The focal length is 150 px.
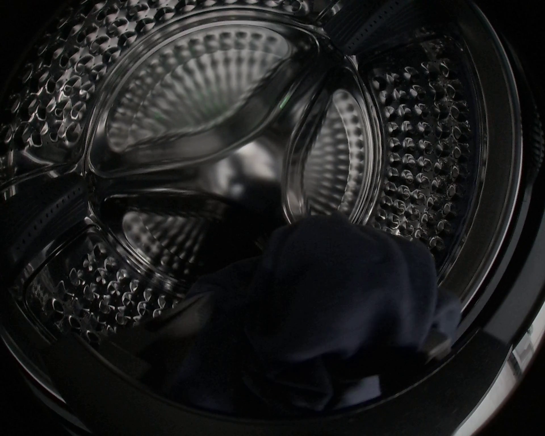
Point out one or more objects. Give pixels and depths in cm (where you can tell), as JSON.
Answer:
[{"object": "steel drum", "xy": [215, 113], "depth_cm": 13.2}, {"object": "garment", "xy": [341, 295]}]

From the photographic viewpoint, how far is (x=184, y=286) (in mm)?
230

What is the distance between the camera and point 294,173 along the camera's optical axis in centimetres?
17.9

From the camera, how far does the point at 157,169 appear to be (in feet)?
0.470

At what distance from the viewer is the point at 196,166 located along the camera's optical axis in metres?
0.147

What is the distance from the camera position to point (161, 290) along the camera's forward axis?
0.207 meters

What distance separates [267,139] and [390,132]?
0.748 ft

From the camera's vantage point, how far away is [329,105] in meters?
0.179

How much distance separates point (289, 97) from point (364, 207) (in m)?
0.256

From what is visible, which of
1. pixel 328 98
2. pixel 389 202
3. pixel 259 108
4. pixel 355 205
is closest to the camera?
pixel 259 108

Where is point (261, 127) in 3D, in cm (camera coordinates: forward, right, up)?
(14.4, -1.2, 9.7)

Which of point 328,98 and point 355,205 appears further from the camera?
point 355,205

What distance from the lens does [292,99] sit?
0.145 m

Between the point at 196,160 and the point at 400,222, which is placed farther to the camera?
the point at 400,222

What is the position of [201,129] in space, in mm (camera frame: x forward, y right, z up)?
(136, -76, 95)

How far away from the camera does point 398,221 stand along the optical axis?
21.0cm

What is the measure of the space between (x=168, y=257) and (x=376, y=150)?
17.03 inches

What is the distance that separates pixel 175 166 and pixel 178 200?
0.041 metres
